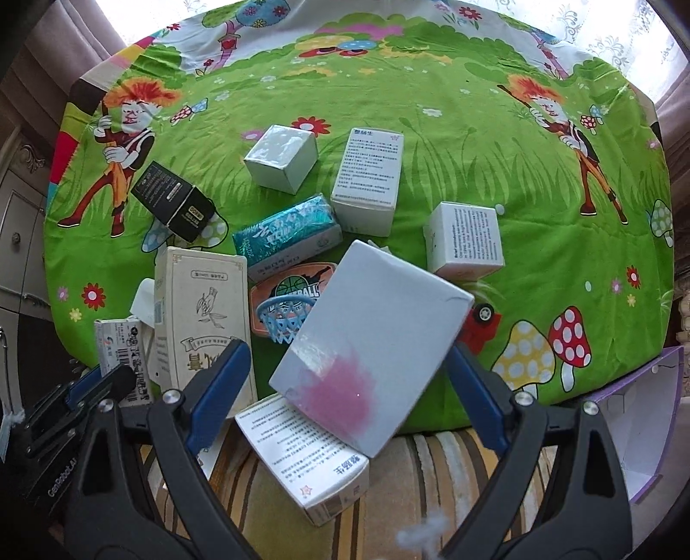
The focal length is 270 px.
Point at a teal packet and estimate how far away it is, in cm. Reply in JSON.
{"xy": [287, 235], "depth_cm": 16.6}
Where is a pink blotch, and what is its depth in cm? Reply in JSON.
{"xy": [340, 396], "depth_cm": 11.1}
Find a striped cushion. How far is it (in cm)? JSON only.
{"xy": [414, 470], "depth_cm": 12.2}
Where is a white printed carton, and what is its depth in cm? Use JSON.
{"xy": [306, 457], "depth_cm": 9.9}
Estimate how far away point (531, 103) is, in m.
0.246
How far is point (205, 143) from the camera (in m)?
0.235
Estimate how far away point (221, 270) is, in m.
0.139
